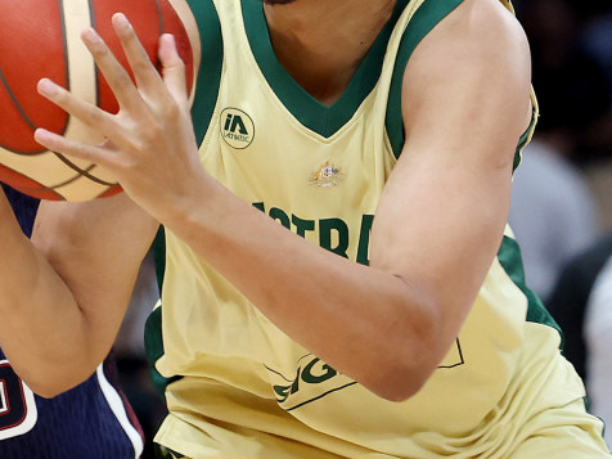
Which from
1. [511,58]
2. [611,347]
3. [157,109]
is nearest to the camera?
[157,109]

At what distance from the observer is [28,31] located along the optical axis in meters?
6.25

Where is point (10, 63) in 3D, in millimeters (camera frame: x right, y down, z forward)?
(-499, -281, 6207)

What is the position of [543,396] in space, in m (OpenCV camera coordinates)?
(0.48, 0.34, 7.46)

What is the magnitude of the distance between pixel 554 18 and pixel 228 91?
1470 cm

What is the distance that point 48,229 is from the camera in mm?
7147

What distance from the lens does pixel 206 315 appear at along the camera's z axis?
23.9 feet

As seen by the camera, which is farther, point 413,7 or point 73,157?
point 413,7

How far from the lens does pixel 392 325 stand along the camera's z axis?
19.9 feet

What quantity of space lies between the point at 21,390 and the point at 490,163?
1.68m

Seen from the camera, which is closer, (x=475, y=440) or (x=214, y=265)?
(x=214, y=265)

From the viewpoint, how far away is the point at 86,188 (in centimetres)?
639

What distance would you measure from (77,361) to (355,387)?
22.7 inches

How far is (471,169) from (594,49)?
16.5m

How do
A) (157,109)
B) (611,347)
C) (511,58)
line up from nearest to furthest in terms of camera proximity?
(157,109) < (511,58) < (611,347)

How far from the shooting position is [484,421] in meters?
7.29

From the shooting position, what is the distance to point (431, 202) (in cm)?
634

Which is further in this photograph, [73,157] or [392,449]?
[392,449]

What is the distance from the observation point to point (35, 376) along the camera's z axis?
22.8 ft

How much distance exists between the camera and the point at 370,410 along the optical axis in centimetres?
720

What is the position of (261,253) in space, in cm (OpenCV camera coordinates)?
(-7, 4, 589)

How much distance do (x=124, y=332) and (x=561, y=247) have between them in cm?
192

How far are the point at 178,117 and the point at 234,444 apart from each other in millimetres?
1744
